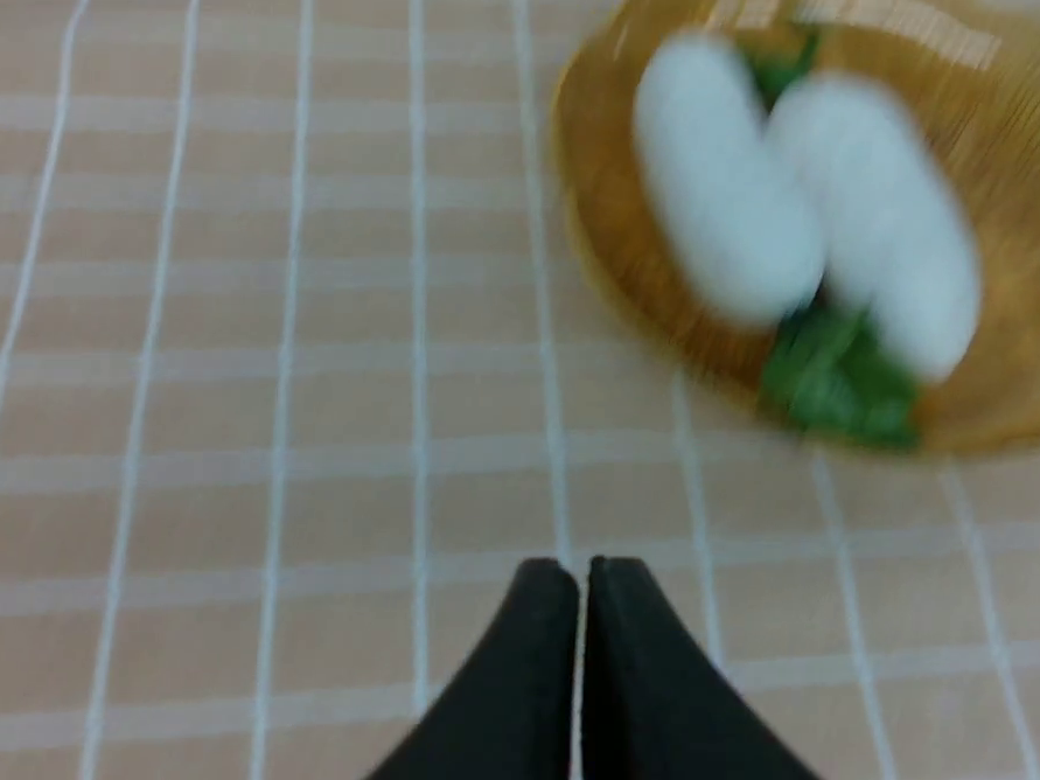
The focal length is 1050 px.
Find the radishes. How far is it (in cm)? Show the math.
Position in the image: (721, 186)
Edges: (656, 213), (778, 153)
Apparent span = √((778 − 656)² + (213 − 153)²) = 136 px
Physical span ≈ 4.2 cm
Depth = focal length × physical span ÷ apparent span = 1050 × 4.2 ÷ 136 = 32.4 cm
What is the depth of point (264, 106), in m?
0.414
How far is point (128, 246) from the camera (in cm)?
38.1
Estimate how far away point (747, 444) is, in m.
0.367
